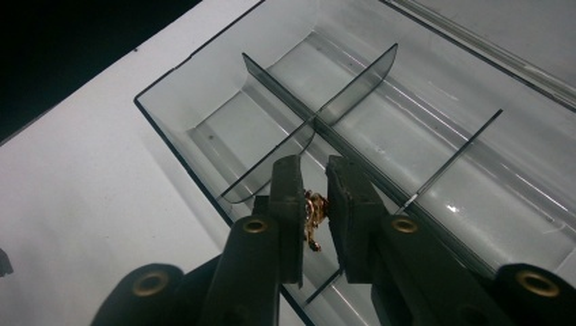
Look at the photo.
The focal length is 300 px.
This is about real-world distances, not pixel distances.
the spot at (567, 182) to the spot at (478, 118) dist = 0.05 metres
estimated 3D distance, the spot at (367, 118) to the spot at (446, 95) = 0.04 metres
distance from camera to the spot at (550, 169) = 0.13 metres
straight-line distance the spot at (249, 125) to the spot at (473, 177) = 0.12 metres
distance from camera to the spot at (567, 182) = 0.13 metres
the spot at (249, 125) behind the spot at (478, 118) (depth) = 0.03 metres
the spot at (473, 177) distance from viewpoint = 0.14 metres
